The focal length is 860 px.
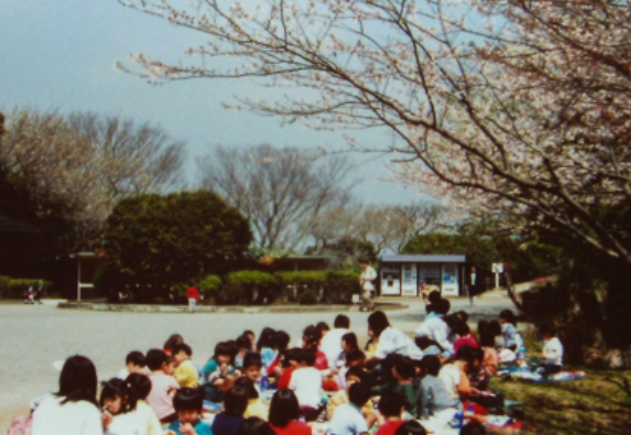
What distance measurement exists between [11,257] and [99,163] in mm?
6811

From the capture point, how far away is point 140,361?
8.10 metres

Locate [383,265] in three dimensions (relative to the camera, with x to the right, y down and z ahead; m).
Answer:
(4.07, 2.88, 51.59)

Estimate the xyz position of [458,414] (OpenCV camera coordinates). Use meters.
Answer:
(1.51, 2.09, 9.13)

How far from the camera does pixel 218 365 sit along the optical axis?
982 cm

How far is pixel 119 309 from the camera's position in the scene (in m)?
29.0

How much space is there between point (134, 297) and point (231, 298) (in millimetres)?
4334

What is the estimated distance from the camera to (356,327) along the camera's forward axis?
886 inches

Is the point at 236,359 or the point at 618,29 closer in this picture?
the point at 618,29

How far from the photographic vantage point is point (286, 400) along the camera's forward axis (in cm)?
657

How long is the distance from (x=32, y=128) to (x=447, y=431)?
1380 inches

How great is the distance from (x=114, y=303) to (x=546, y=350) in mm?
22202

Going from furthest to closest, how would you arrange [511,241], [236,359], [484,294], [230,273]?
[484,294], [230,273], [511,241], [236,359]

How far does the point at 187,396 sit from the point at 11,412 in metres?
2.87

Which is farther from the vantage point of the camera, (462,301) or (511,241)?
(462,301)

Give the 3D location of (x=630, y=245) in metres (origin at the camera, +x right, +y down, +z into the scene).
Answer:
(4.24, 0.38, 11.75)

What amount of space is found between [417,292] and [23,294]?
81.0 ft

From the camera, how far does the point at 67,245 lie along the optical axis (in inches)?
1587

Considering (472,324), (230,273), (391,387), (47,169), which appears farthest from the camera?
(47,169)

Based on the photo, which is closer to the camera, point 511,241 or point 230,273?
point 511,241

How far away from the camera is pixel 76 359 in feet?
18.7

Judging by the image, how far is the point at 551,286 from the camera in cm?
2140

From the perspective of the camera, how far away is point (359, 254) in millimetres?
52681
